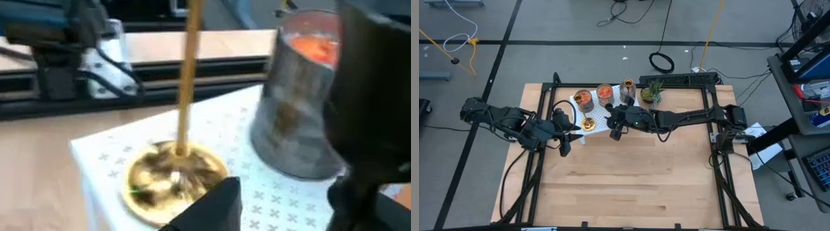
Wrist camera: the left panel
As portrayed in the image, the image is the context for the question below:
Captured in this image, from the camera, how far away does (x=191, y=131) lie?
0.883ft

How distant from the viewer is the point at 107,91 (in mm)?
480

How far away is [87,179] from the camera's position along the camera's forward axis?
235mm

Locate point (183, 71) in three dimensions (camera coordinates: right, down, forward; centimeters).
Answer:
(-1.0, -2.1, 18.3)

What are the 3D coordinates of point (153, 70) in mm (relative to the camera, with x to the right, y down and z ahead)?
(-69, -60, 524)

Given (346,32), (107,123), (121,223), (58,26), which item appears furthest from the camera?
(107,123)

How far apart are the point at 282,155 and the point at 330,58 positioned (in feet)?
0.225

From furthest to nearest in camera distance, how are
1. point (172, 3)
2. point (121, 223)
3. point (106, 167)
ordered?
point (172, 3) > point (106, 167) > point (121, 223)

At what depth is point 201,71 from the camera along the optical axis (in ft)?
1.763

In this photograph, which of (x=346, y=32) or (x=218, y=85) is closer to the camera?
(x=346, y=32)

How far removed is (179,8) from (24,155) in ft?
5.929

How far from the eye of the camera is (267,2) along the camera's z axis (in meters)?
2.647

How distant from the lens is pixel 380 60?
0.058 metres

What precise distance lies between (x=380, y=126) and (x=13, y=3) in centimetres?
39.2

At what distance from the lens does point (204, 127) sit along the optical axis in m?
0.273

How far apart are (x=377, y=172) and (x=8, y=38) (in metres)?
0.414

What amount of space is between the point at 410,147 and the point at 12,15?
15.63 inches

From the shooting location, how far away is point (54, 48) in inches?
16.50

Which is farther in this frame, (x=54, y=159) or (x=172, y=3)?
(x=172, y=3)

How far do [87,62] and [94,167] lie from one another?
30.5 cm

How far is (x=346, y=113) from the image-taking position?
0.225 feet

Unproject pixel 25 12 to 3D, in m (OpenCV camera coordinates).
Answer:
(-0.169, -0.097, 0.379)
